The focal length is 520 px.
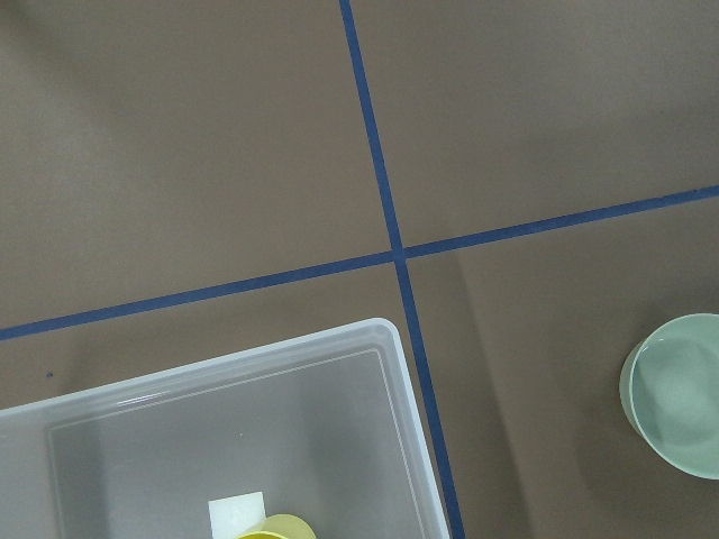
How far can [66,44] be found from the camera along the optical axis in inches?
19.89

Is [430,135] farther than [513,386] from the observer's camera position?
Yes

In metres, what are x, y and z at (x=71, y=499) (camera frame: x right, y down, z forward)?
(-0.238, 0.187, 0.429)

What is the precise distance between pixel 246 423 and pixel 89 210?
24.0cm

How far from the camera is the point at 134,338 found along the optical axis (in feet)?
1.481

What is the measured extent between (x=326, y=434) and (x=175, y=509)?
5.35 inches

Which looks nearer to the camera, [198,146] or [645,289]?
[645,289]

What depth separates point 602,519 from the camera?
0.409 meters

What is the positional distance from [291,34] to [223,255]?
0.222m

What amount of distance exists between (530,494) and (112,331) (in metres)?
0.374

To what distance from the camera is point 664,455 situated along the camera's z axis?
0.411 meters

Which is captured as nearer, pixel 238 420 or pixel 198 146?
pixel 238 420

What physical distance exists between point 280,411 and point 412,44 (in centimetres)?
35.3

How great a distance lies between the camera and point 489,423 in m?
0.426

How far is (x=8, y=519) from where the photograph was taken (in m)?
0.428

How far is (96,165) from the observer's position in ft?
1.578

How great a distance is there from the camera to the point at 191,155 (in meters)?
0.479

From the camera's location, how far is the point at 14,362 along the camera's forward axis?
0.452 metres

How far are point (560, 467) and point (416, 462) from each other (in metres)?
0.115

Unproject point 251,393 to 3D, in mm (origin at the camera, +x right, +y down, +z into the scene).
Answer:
(-91, 101, 438)

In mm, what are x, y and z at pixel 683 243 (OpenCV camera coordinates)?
(276, -25, 444)
